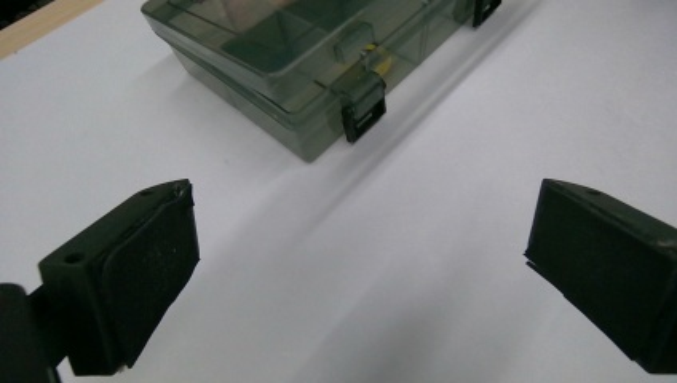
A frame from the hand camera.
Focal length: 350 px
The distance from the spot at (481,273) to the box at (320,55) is 12 centimeters.
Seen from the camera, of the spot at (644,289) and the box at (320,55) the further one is the box at (320,55).
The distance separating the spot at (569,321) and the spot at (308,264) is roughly 11 centimeters.
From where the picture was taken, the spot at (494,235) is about 16 centimeters away.
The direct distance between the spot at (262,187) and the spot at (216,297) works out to 6 centimeters.
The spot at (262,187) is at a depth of 18 centimeters.
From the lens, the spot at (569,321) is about 13 centimeters away.
